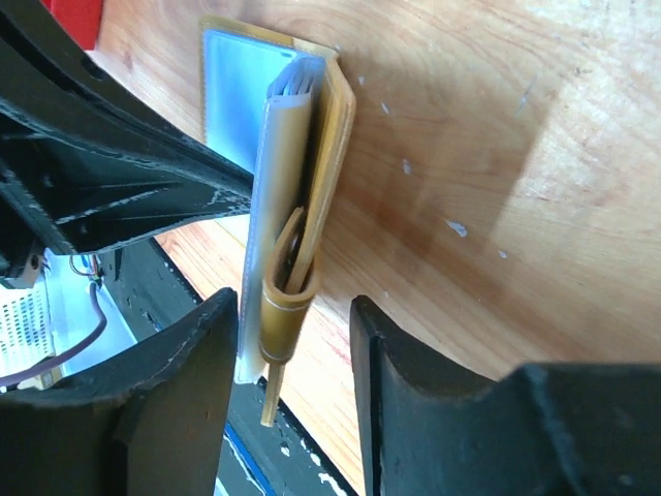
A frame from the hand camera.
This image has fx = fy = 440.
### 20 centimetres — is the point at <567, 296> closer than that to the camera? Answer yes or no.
yes

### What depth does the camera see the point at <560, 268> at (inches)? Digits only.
4.6

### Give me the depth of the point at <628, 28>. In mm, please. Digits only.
96

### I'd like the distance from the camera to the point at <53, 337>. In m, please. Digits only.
0.839

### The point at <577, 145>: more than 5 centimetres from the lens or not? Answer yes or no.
yes

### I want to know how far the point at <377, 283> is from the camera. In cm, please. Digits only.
16.6

